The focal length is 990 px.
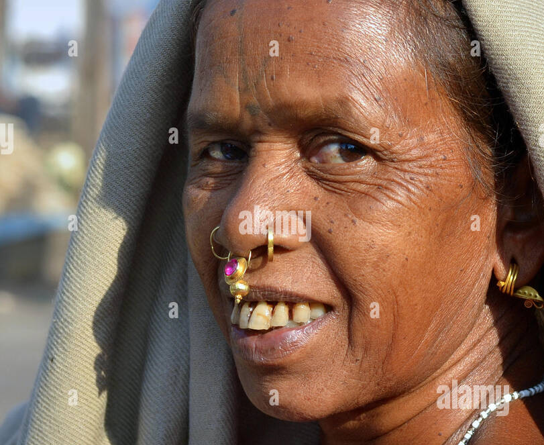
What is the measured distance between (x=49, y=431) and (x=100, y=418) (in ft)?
0.36

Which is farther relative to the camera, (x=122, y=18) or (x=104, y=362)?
(x=122, y=18)

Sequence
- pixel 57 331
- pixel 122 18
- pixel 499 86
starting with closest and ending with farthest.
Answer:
pixel 499 86
pixel 57 331
pixel 122 18

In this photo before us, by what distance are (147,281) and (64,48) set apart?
21.6m

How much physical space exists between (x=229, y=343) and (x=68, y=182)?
1237cm

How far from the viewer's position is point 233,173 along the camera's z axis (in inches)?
72.7

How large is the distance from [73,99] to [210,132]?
57.1 feet

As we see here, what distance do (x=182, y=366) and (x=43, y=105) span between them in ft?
69.8

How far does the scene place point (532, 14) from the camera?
5.33ft

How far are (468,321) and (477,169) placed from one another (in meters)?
0.27

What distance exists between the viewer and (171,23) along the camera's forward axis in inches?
77.2

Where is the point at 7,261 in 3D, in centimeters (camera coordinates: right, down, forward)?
(-309, 45, 1156)

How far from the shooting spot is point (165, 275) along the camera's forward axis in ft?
6.90

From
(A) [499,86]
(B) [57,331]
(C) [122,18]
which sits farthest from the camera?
(C) [122,18]

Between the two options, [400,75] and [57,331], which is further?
[57,331]

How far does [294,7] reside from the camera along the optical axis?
1684mm

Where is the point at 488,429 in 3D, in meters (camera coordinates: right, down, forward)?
(0.37, 0.36, 1.70)

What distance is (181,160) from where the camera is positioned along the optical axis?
2135 mm

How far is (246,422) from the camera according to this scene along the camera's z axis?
206 centimetres

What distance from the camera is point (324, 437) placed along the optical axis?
1.94m

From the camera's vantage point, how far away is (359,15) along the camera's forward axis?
1664 mm

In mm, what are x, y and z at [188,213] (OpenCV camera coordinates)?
(-160, -16, 1888)

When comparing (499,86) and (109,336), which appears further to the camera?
(109,336)
